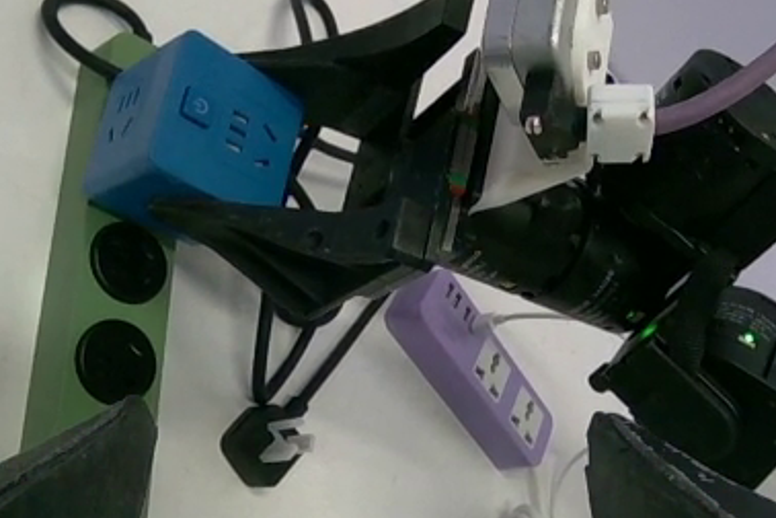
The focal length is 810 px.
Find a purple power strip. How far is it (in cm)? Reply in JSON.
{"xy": [432, 315], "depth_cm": 50.8}
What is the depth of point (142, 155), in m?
0.294
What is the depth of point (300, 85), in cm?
32.9
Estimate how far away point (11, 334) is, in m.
0.336
